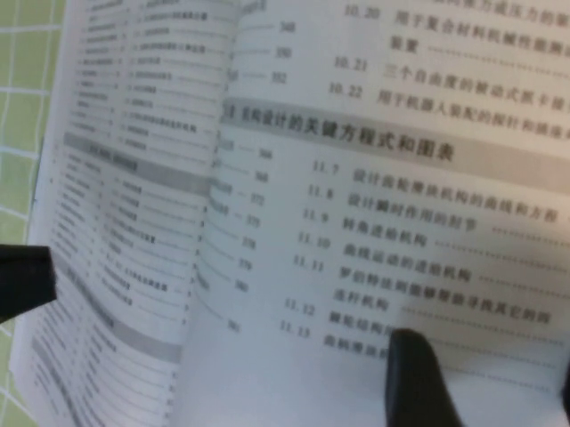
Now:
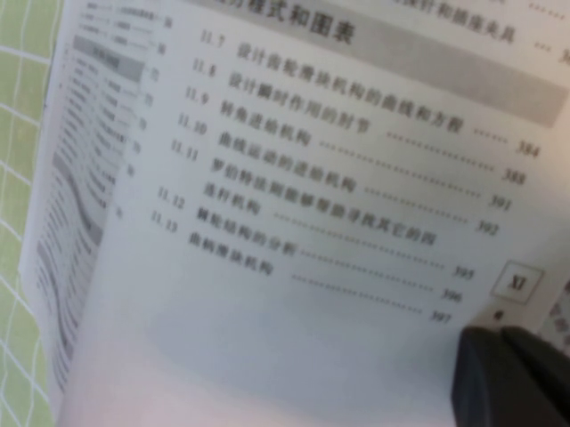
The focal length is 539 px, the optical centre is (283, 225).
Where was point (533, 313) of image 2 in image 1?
out of view
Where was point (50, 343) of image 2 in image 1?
out of view
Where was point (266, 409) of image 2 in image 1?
out of view
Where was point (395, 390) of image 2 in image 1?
out of view
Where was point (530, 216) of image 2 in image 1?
out of view
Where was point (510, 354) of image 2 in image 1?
on the gripper
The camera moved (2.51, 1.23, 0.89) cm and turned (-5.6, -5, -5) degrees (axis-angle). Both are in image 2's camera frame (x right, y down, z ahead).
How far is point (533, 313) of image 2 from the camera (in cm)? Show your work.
In image 1: out of view, so can't triangulate
Depth by eye ~ 11.8 cm
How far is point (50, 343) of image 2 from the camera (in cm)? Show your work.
In image 1: out of view, so can't triangulate
Depth by eye ~ 27.8 cm
